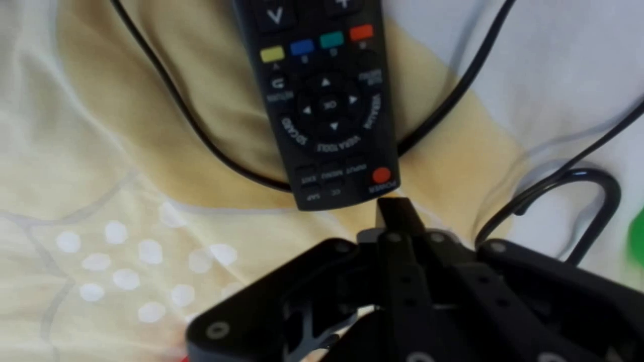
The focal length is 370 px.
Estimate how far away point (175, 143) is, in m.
0.16
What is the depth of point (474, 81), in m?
0.16
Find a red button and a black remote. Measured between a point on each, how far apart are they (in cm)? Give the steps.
Red button: pixel (360, 31), depth ≈ 12.9 cm
Black remote: pixel (314, 39), depth ≈ 12.8 cm
Offset in the image plane ≈ 1.7 cm
Depth offset = 12.9 - 12.8 = 0.1 cm
Total distance = √(offset in the image plane² + depth offset²) = √(1.7² + 0.1²) = 1.7 cm
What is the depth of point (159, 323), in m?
0.22
